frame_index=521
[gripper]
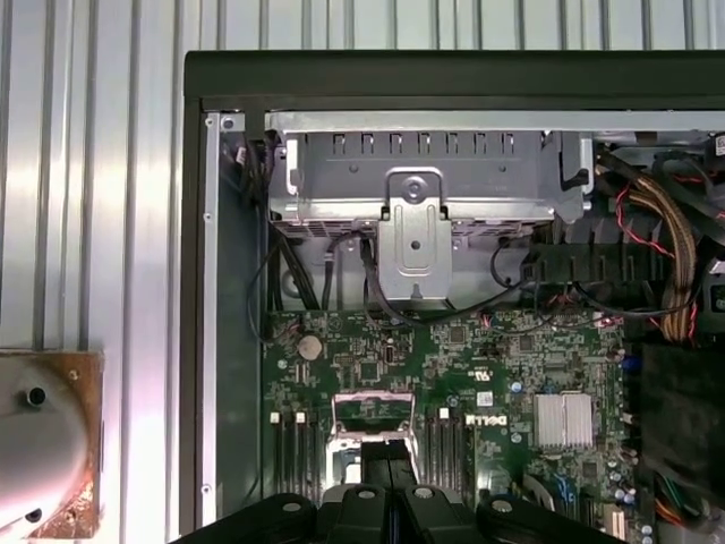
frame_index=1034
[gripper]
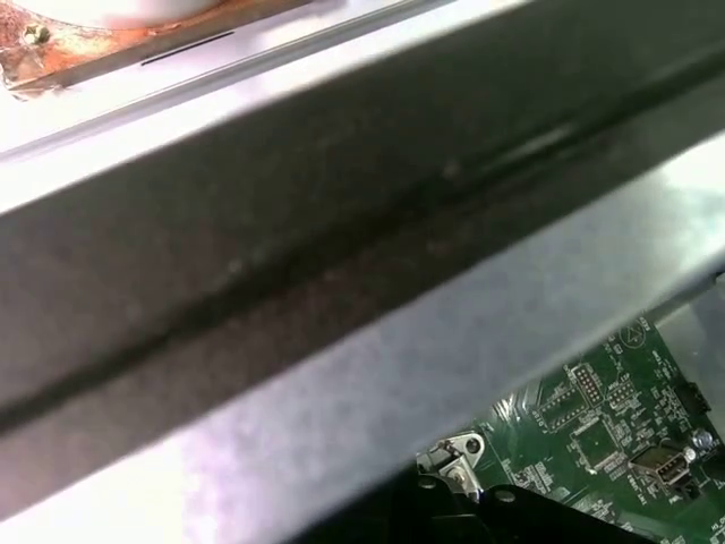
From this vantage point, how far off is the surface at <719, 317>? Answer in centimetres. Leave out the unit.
21
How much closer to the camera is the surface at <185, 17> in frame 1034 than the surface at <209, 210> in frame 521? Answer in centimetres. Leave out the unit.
3
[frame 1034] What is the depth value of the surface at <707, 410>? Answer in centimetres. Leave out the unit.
18
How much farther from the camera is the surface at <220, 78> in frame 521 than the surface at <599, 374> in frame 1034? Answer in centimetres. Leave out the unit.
5
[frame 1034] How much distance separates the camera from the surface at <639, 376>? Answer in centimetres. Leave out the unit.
19
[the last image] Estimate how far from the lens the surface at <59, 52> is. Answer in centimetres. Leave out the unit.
19
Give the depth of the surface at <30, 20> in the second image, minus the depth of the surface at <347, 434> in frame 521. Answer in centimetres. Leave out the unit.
-18
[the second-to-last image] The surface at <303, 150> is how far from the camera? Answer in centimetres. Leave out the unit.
26
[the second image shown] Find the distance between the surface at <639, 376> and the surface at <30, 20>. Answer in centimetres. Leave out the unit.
29
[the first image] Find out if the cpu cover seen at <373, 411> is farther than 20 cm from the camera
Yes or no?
yes
